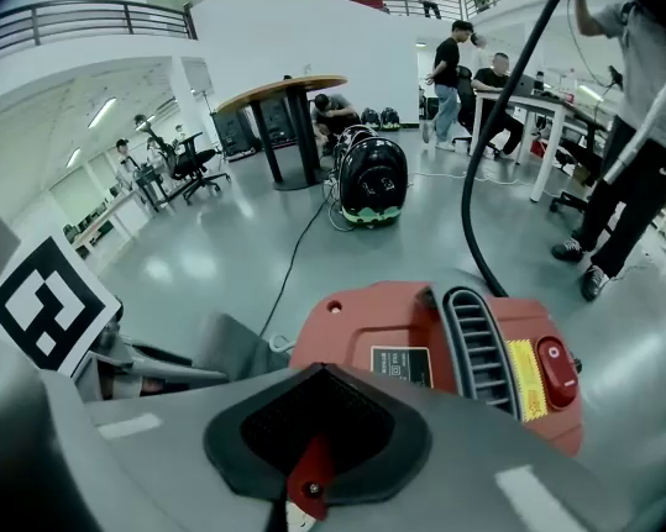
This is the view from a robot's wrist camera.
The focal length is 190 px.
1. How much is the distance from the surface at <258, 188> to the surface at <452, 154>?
6.5 feet
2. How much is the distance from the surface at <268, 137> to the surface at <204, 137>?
9.2 feet
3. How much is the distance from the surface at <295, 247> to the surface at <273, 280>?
0.7 feet
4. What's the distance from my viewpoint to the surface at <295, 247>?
2.9 feet
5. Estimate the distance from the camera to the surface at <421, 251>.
2.4 feet
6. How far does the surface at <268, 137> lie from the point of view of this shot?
4.2 feet
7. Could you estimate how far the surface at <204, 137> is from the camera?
9.0 feet
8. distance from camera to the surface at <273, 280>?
2.5 feet
